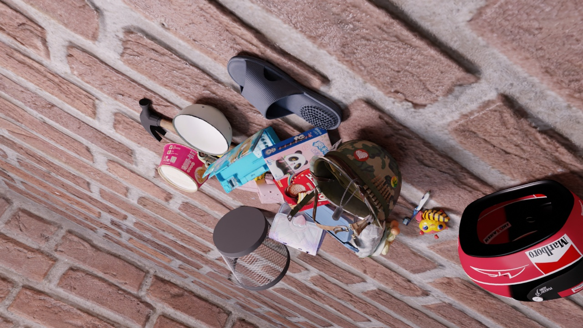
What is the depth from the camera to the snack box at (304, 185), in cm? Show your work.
Edges: (274, 180), (329, 203)
Real span across the line of sight: about 15.2 cm
Apparent span = sqrt((329 - 274)^2 + (203 - 180)^2) = 60 px
Focal length: about 420 px
Distance from the camera = focal length * real span / apparent span = 420 * 15.2 / 60 = 106.4 cm
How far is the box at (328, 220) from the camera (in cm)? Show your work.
Edges: (304, 211), (359, 251)
Real span across the line of sight: about 18.6 cm
Apparent span = sqrt((359 - 304)^2 + (251 - 211)^2) = 68 px
Distance from the camera = focal length * real span / apparent span = 420 * 18.6 / 68 = 114.9 cm
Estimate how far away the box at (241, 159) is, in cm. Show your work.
Edges: (203, 178), (274, 131)
Real span across the line of sight: about 21.1 cm
Apparent span = sqrt((274 - 203)^2 + (178 - 131)^2) = 85 px
Distance from the camera = focal length * real span / apparent span = 420 * 21.1 / 85 = 104.3 cm
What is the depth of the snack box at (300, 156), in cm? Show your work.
Edges: (267, 167), (329, 139)
Real span across the line of sight: about 15.4 cm
Apparent span = sqrt((329 - 267)^2 + (167 - 139)^2) = 68 px
Distance from the camera = focal length * real span / apparent span = 420 * 15.4 / 68 = 95.1 cm
